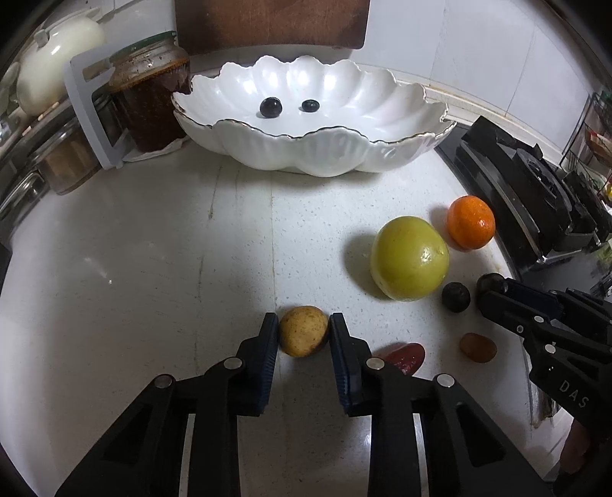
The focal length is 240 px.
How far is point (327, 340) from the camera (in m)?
0.114
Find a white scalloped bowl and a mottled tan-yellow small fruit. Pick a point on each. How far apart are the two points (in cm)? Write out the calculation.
White scalloped bowl: at (373, 123), depth ≈ 24.8 cm
Mottled tan-yellow small fruit: at (302, 325), depth ≈ 10.7 cm
Gap in the image plane ≈ 21.8 cm
Depth gap = 24.8 − 10.7 = 14.1 cm
Total distance = √(gap in the image plane² + depth gap²) = √(21.8² + 14.1²) = 26.0 cm
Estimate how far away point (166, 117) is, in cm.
19.5
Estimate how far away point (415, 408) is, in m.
0.062
